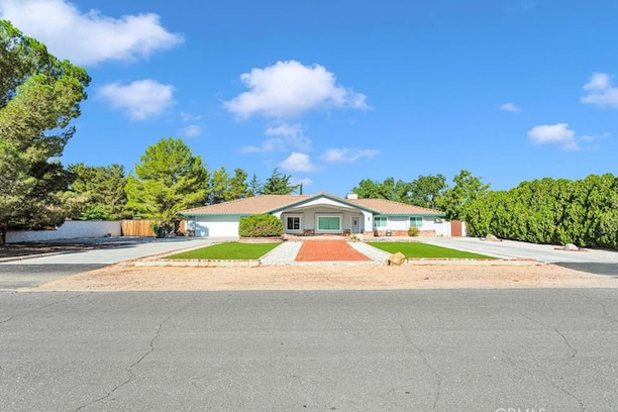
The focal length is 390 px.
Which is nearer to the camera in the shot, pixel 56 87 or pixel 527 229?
pixel 56 87

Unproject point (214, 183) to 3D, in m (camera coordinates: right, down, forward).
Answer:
(-13.37, -3.21, 55.13)

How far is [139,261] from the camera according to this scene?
15.0 m

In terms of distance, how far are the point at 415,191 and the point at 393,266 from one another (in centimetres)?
4764

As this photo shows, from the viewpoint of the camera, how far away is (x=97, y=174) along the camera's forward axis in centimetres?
5338

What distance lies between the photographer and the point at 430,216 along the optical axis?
135ft

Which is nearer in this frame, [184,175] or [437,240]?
[437,240]

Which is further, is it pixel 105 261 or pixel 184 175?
pixel 184 175

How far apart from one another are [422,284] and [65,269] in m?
11.7

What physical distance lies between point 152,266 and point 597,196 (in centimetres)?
2393

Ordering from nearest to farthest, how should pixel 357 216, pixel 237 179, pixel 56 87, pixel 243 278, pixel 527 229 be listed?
pixel 243 278, pixel 56 87, pixel 527 229, pixel 357 216, pixel 237 179

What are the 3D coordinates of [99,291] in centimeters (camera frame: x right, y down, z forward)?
(-496, 202, 923)

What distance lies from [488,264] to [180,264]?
1153cm

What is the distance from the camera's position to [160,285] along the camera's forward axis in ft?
33.3

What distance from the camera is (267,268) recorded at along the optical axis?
13707 millimetres

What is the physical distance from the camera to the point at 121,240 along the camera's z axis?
3158cm

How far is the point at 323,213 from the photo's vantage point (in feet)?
123

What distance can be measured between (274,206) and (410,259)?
84.0 feet

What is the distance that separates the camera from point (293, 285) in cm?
995

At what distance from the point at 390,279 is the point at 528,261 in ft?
22.9

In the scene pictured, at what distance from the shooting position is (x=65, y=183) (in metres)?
22.2

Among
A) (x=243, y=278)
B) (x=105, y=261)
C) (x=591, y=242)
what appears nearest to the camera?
(x=243, y=278)

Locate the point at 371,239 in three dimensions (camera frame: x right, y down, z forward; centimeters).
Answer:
(514, 280, 3195)
